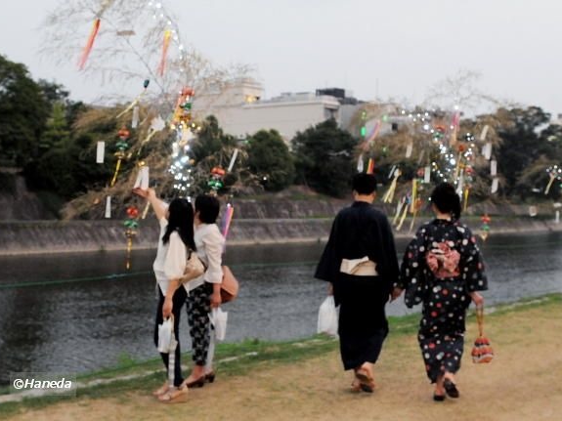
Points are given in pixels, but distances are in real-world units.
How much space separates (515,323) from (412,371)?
3.07 meters

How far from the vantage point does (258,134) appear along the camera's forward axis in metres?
45.5

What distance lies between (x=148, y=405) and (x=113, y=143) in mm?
20941

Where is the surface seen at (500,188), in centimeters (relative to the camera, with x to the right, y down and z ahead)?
(1307, -134, 4876)

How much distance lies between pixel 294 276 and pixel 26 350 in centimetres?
1067

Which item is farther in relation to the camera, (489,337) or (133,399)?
(489,337)

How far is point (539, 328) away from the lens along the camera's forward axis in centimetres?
875

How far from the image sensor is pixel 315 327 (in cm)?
1307

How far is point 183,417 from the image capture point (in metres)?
5.08

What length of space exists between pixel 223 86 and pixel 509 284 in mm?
8569

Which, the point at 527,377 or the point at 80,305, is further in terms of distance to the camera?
the point at 80,305

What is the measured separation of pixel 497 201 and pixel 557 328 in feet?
129

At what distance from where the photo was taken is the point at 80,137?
33010mm

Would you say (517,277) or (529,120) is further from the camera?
(529,120)

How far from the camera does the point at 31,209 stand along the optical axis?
115 ft

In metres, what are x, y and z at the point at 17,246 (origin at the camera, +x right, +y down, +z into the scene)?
(-8.96, 1.23, 28.00)

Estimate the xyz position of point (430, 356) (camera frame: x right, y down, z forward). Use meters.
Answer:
(1.03, 1.00, 5.66)

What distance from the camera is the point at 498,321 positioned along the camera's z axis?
941cm

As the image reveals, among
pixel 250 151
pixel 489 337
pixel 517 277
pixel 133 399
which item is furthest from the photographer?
pixel 250 151

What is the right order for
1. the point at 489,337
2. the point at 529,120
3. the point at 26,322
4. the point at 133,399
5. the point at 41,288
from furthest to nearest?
1. the point at 529,120
2. the point at 41,288
3. the point at 26,322
4. the point at 489,337
5. the point at 133,399

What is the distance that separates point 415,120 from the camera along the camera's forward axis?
2331 cm

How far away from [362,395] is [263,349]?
8.41 ft

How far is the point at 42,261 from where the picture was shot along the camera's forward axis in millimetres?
25818
